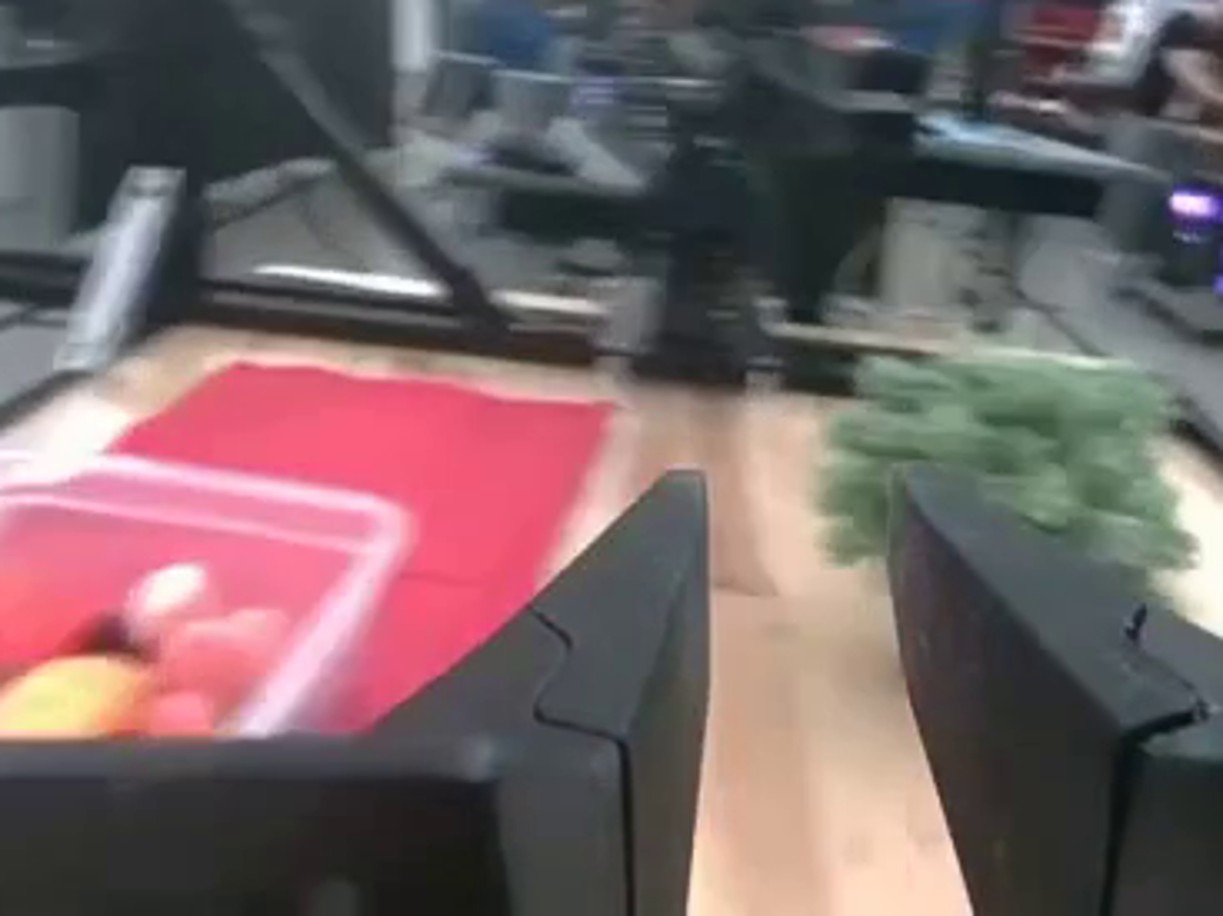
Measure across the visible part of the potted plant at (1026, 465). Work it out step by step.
True size ≈ 12.3 cm
Edges: (828, 451), (1157, 475)
Apparent size = √((1157 − 828)² + (475 − 451)²) = 330 px
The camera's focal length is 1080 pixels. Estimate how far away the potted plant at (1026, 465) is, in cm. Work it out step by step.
Depth = focal length × true size ÷ apparent size = 1080 × 12.3 ÷ 330 = 40.3 cm
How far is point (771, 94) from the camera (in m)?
0.58
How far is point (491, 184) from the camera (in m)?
1.13
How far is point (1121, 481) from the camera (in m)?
0.39
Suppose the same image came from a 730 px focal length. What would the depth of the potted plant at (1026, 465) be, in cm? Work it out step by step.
Depth = focal length × true size ÷ apparent size = 730 × 12.3 ÷ 330 = 27.2 cm
